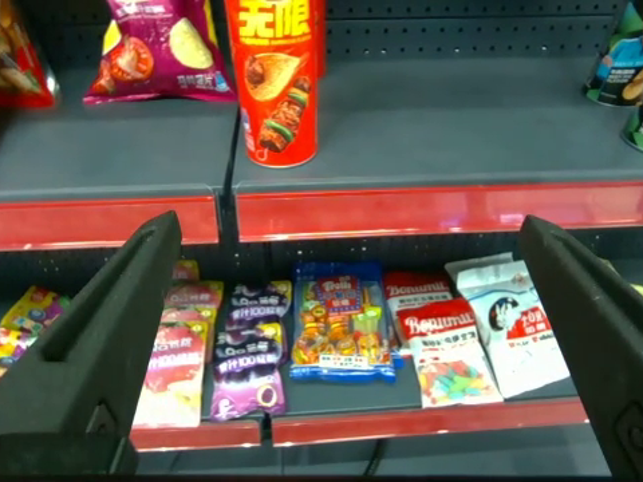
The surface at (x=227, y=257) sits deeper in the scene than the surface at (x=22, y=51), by 0.32 m.
